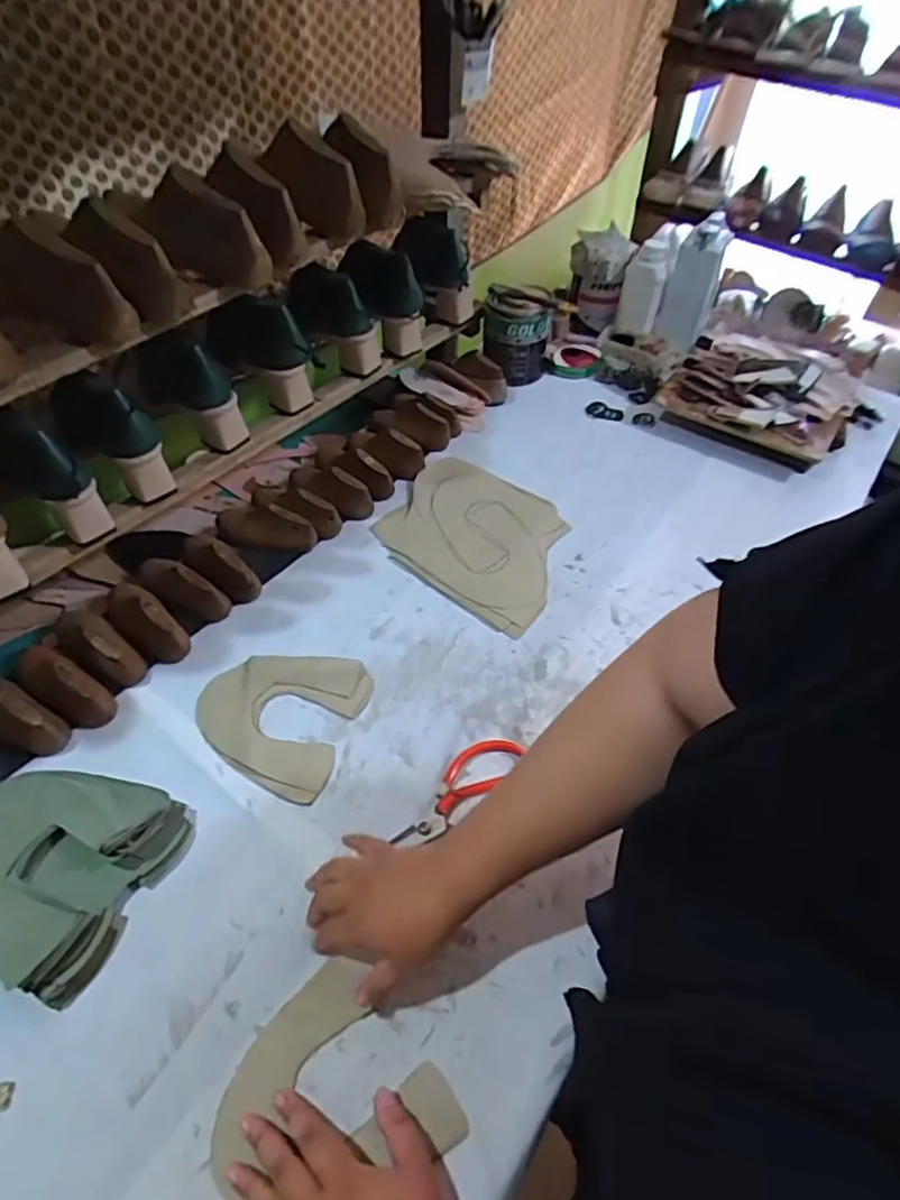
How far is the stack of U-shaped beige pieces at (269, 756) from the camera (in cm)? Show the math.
Endpoints: (195, 704), (367, 703)
Actual span ≈ 18.5 cm
Apparent span = √((367 − 195)² + (704 − 703)²) = 172 px
Focal length ≈ 630 px
Distance = focal length × actual span ÷ apparent span = 630 × 18.5 ÷ 172 = 67.8 cm
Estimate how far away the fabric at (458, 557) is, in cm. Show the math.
Endpoints: (387, 513), (538, 617)
Actual span ≈ 24.6 cm
Apparent span = √((538 − 387)² + (617 − 513)²) = 183 px
Distance = focal length × actual span ÷ apparent span = 630 × 24.6 ÷ 183 = 84.7 cm
